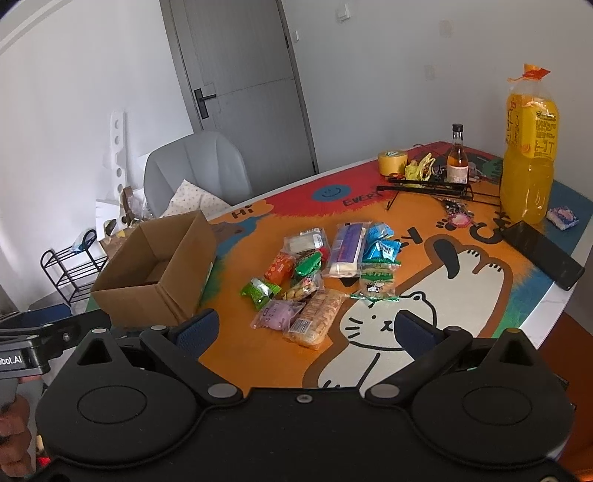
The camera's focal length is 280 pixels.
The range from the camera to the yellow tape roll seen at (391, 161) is 64.3 cm.
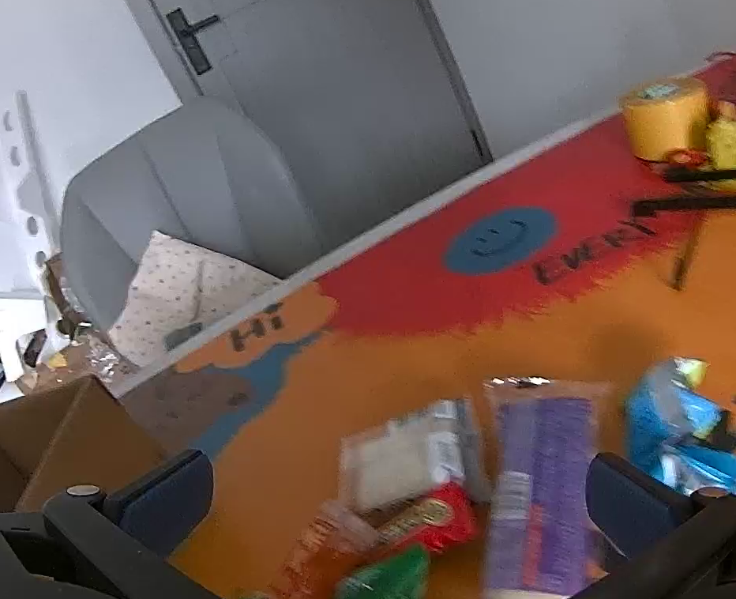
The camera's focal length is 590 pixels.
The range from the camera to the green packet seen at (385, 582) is 20.7 cm.
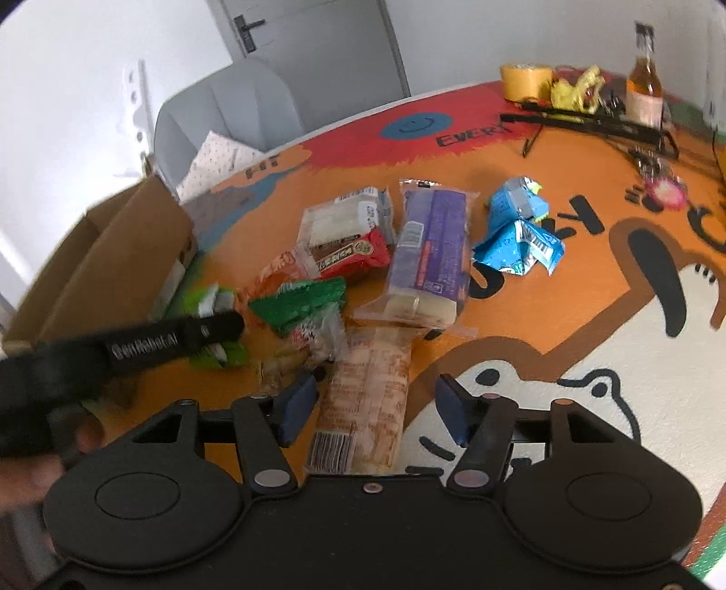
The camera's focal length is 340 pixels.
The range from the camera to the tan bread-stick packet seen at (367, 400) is 14.8 cm.
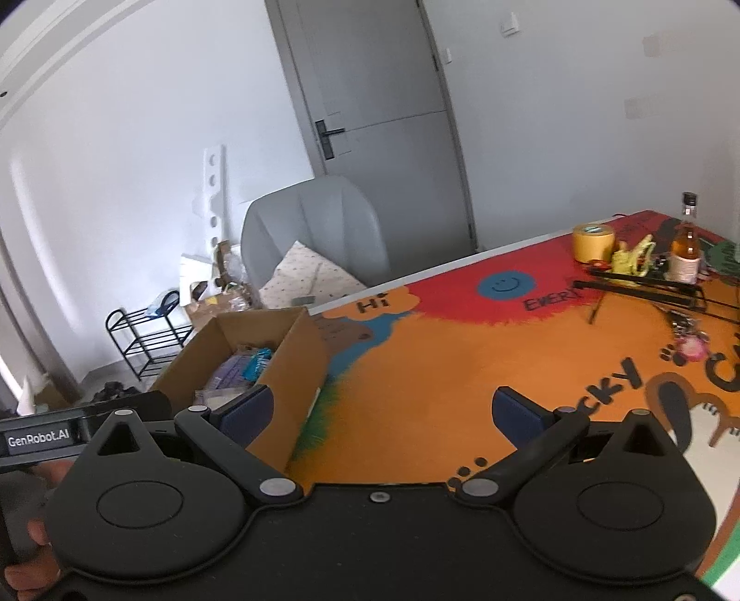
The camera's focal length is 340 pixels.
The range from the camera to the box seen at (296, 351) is 36.0 cm.
